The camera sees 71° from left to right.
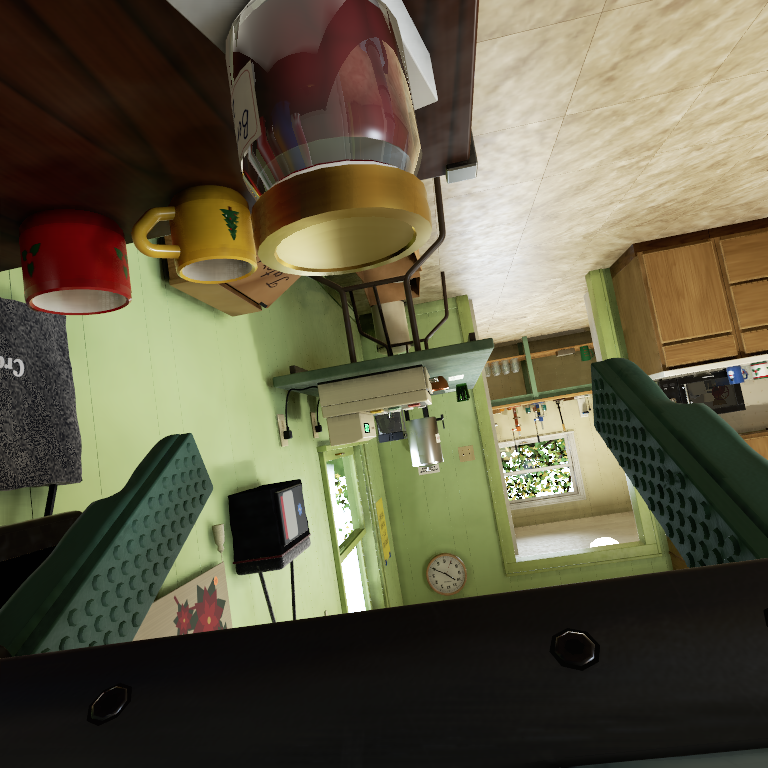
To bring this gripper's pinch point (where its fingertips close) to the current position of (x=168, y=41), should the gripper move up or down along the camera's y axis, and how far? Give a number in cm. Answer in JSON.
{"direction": "up", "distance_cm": 17.6}

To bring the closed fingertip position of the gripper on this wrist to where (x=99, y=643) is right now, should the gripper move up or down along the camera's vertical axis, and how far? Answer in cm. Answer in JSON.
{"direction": "down", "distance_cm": 3.7}

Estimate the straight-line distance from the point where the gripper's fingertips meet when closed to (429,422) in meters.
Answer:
2.892

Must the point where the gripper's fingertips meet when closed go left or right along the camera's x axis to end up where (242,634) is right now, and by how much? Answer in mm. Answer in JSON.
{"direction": "left", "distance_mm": 19}

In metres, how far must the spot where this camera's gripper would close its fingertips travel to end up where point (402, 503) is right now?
4.062

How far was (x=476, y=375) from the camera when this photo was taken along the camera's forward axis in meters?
2.616

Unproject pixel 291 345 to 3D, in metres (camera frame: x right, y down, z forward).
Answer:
(-0.383, -0.159, 2.234)

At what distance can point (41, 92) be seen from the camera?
10.90 inches

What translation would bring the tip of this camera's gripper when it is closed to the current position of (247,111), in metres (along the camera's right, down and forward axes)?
(-0.054, -0.116, 0.053)

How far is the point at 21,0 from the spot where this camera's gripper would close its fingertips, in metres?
0.240

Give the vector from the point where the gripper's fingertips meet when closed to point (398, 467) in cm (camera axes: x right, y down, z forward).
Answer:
(10.9, 62.7, 398.5)

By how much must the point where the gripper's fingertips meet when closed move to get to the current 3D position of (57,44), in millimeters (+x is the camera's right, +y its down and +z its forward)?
(-152, -169, 97)

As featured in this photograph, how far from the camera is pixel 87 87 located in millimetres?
279

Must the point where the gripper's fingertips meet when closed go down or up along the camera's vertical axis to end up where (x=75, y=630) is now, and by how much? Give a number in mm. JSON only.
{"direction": "down", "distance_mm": 32}

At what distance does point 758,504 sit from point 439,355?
1.669 meters

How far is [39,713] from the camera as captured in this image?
60 millimetres

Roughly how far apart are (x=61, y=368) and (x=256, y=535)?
70.5 centimetres

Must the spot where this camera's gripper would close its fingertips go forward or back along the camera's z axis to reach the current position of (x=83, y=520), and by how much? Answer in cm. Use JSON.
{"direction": "back", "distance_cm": 3.2}

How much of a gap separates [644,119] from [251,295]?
1588 millimetres

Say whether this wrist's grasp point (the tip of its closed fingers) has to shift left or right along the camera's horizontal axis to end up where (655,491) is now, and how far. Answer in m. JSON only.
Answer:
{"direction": "right", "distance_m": 0.053}
